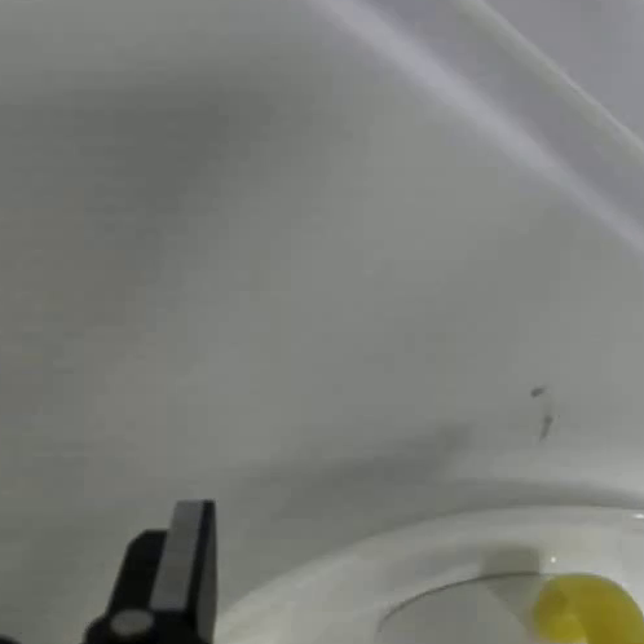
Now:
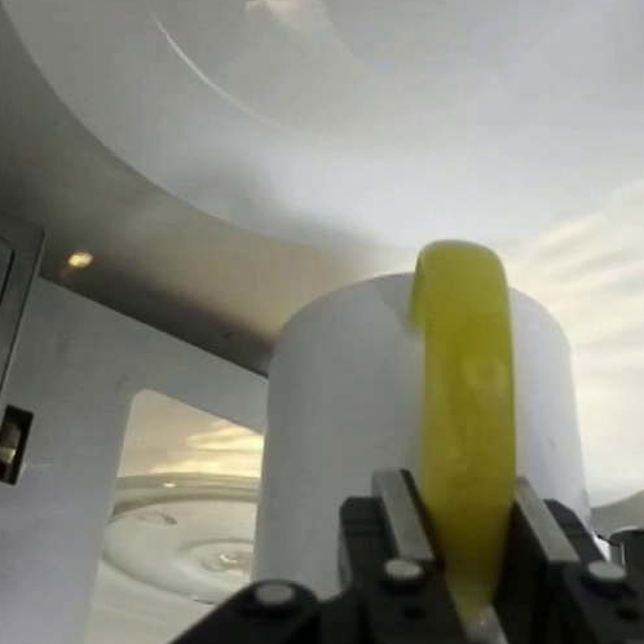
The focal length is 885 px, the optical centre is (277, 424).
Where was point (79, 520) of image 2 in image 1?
out of view
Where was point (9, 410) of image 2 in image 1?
out of view
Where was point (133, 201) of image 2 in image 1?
out of view
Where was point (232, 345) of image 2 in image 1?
out of view
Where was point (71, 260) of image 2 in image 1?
out of view
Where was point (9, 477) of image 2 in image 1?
out of view
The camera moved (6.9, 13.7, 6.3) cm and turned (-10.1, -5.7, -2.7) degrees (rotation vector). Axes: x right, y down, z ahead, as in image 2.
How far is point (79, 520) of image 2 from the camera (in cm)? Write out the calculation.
In image 1: out of view, so can't triangulate
Estimated depth ≈ 30.9 cm
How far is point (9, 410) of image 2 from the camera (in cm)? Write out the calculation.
In image 1: out of view, so can't triangulate
Estimated depth ≈ 30.6 cm
